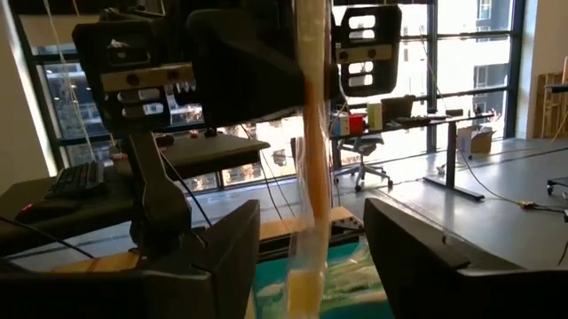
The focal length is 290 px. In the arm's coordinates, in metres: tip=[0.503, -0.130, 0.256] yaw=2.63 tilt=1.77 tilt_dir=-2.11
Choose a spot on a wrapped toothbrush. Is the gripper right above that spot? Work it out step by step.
Wrapped toothbrush: at (311, 204)
Going straight down, the gripper lands at: (317, 207)
Offset right in the picture ≈ -0.002 m
Offset up in the picture ≈ 0.002 m
Picture right, in the arm's axes = (cos(yaw), sin(yaw)) = (cos(2.63), sin(2.63)) = (-0.872, 0.490)
Picture up, in the arm's axes = (-sin(yaw), cos(yaw)) = (-0.490, -0.872)
Move = offset right × picture right + offset up × picture up = -0.002 × (-0.872, 0.490) + 0.002 × (-0.490, -0.872) = (0.001, -0.003) m
New position = tip + move = (0.503, -0.130) + (0.001, -0.003) = (0.504, -0.133) m
Distance to move = √(0.001² + (-0.003)²) = 0.003 m
Lined up (within 0.02 m)? 0.003 < 0.02, so yes
